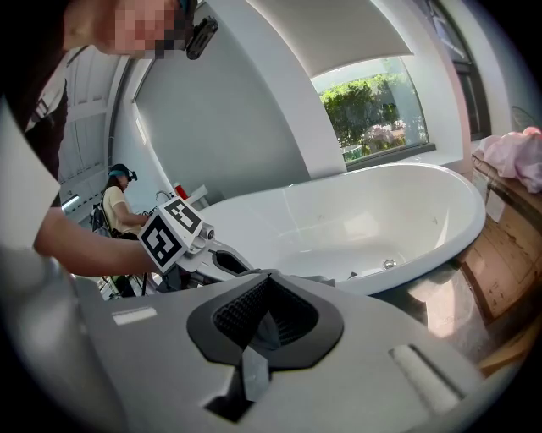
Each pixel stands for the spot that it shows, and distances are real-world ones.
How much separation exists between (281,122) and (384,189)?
2.307 feet

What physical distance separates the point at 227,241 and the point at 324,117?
90.7 cm

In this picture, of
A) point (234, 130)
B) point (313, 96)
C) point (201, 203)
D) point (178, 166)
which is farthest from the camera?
point (178, 166)

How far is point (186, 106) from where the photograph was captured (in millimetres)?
800

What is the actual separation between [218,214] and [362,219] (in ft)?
2.837

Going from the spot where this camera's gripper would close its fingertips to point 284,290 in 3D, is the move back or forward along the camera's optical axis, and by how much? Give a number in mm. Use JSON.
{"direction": "back", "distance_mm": 25}

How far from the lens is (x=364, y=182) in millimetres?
529

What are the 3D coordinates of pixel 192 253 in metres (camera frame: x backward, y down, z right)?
(-0.152, 0.057, -0.106)

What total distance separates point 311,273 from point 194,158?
1.346m

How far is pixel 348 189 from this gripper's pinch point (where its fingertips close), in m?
0.638

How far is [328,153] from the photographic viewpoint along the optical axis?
1.920 feet

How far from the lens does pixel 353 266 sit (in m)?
0.557

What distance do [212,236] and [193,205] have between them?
2.878 feet

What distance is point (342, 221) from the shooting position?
0.648 m

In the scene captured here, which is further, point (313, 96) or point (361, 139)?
point (361, 139)

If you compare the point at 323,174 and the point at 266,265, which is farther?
the point at 266,265

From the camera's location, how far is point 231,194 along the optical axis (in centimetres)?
112.6

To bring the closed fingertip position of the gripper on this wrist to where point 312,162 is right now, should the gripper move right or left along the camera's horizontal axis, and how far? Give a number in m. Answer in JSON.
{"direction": "right", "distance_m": 0.231}

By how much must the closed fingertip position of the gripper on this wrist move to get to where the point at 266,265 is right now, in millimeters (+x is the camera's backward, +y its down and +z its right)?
(-751, 328, -26)

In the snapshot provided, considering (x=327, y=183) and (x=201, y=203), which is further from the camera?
(x=201, y=203)

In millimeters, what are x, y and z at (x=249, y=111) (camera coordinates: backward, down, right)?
(-721, -679, -146)

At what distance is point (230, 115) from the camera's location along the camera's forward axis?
30.14 inches

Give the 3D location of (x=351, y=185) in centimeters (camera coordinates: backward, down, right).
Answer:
(-56.5, -12.9, 39.8)

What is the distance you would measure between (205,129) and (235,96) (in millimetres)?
374

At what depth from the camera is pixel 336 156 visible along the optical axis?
0.578 m

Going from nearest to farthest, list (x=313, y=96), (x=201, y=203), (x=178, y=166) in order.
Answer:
(x=313, y=96) < (x=201, y=203) < (x=178, y=166)

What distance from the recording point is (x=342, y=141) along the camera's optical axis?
2.629ft
